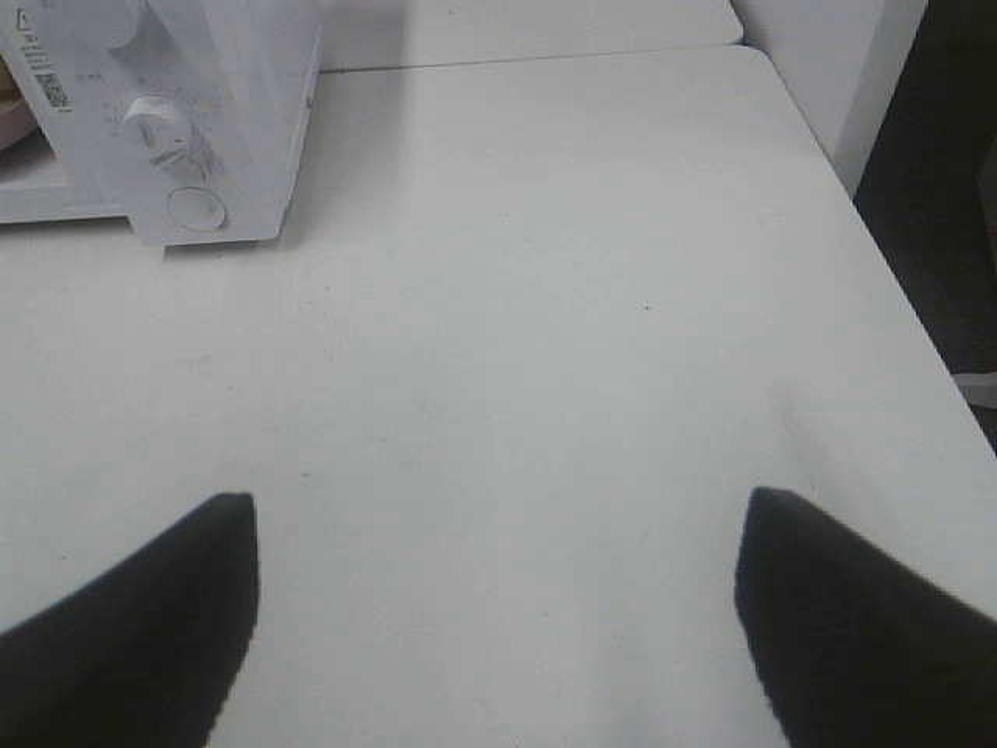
Is it a move to the right to line the TCP up with the round button near (195, 206)? Return a boolean.
=> False
Is it a move to the right to line the TCP up with the round knob near (105, 24)? Return a boolean.
=> False
Is it a move to the right to line the TCP up with the microwave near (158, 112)? Return a boolean.
=> False
vertical offset of the microwave from the tool axis in the gripper's own frame? (in inches)
=> Move 1.4 in up.
